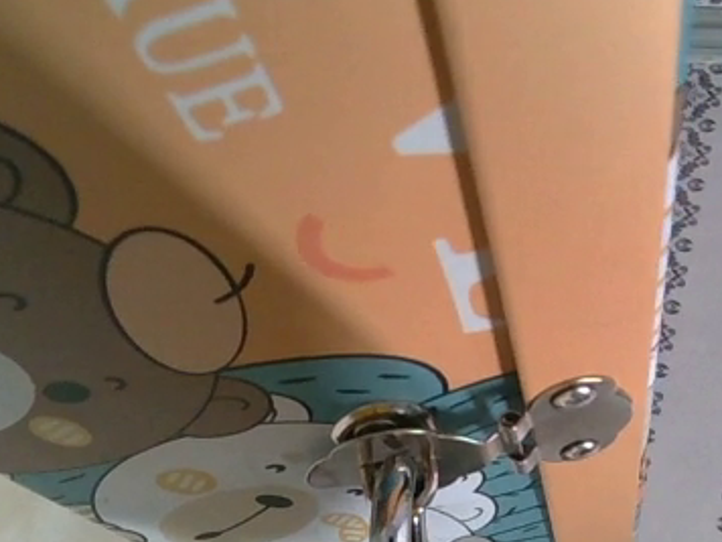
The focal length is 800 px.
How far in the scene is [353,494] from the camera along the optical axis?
0.358ft

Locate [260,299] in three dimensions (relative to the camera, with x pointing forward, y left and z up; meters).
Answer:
(0.070, 0.009, -0.003)

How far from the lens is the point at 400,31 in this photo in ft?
0.156

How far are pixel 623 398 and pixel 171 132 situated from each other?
0.178 feet

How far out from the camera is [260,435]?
0.093m

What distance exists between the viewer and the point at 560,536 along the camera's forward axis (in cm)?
12.3

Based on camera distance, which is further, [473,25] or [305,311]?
[305,311]

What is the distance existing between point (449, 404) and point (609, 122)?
41 millimetres

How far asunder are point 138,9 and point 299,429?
0.183ft

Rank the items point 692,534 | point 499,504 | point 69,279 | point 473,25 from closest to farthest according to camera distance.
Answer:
point 473,25 < point 69,279 < point 499,504 < point 692,534

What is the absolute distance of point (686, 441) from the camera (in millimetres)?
668

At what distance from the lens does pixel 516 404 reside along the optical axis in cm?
8.5

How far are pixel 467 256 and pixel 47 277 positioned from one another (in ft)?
0.113

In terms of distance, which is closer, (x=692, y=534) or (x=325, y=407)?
(x=325, y=407)

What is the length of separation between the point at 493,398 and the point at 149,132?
4.7 cm

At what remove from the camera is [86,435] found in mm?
93

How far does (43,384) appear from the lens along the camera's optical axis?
0.271ft

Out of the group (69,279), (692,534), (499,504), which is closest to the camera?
(69,279)

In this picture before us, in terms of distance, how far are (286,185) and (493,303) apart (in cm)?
2.3

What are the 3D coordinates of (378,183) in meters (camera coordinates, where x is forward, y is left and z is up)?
(0.058, -0.001, 0.006)

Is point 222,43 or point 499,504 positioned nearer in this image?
point 222,43

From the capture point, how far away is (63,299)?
6.9 centimetres

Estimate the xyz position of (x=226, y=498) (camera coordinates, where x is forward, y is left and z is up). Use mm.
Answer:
(111, 19, -32)
